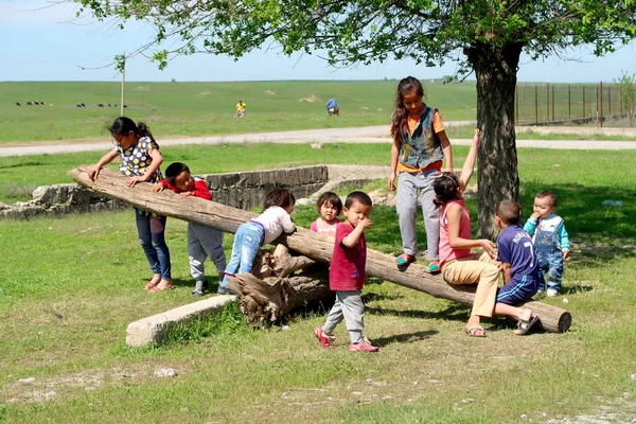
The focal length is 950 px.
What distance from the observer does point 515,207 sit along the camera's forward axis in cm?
778

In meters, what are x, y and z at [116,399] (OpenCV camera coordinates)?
(-1.31, 1.21, 6.17)

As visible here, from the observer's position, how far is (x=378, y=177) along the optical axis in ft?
64.8

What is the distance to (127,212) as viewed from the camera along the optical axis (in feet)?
58.1

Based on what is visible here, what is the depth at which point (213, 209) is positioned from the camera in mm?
9102

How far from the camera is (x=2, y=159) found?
83.3 feet

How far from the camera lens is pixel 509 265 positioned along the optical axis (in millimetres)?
7785

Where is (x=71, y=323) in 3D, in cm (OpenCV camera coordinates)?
(-221, 100, 855)

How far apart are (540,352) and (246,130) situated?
112ft

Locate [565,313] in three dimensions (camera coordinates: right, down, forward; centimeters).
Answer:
(194, 79, 748)

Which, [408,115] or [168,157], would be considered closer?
[408,115]

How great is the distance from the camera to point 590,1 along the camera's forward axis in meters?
9.10

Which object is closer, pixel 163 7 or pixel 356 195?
pixel 356 195

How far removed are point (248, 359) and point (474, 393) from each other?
1916mm

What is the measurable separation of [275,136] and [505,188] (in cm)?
2483

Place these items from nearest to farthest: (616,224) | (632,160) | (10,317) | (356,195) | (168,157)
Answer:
1. (356,195)
2. (10,317)
3. (616,224)
4. (632,160)
5. (168,157)

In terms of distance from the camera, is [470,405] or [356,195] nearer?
[470,405]

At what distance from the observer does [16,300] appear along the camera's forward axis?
9.55 meters

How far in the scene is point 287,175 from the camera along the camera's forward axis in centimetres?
2036

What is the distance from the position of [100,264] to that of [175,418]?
6275mm

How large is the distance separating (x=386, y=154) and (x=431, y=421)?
2098cm

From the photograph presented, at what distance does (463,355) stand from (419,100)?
8.08ft

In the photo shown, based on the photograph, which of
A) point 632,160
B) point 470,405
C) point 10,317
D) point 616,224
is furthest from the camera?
point 632,160
